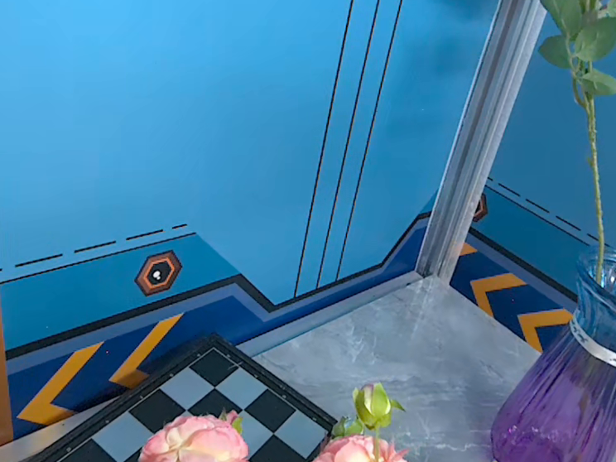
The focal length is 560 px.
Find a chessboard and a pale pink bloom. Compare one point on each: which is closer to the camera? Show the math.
Chessboard: at (214, 381), depth ≈ 52.6 cm
Pale pink bloom: at (197, 443), depth ≈ 38.8 cm
Depths: 38.8 < 52.6
Closer: pale pink bloom
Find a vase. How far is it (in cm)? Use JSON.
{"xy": [566, 408], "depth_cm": 49.2}
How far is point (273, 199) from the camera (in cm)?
58.8
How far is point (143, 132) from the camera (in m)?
0.450
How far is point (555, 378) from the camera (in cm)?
49.4
